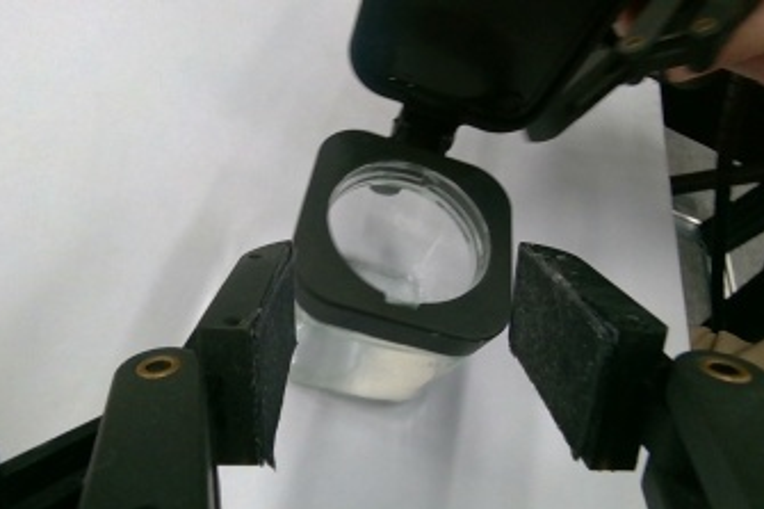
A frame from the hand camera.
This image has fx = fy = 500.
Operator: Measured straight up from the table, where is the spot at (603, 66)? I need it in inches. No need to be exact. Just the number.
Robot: 4
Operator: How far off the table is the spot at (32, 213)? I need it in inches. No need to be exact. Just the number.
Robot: 0
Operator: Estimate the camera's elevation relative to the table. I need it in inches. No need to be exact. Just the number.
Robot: 8
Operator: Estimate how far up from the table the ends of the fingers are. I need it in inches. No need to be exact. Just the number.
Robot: 5
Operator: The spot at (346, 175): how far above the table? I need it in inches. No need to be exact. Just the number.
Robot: 3
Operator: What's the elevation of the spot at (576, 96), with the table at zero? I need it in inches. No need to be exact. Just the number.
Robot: 4
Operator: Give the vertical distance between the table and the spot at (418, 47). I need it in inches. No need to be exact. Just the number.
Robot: 4
